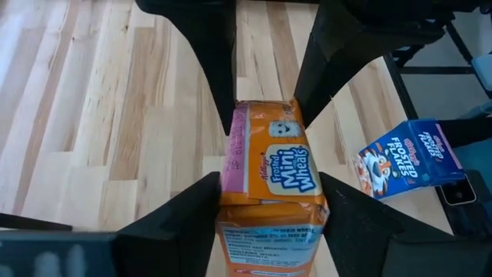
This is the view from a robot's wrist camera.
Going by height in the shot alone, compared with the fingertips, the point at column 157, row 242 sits lower.
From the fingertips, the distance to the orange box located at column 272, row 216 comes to 2.5 cm.
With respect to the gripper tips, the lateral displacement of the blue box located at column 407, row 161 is 17.7 cm to the right.
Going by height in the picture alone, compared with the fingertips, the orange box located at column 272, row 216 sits lower.
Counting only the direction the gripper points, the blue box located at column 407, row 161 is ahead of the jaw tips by 16.7 cm.
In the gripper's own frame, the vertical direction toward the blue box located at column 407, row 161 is down.
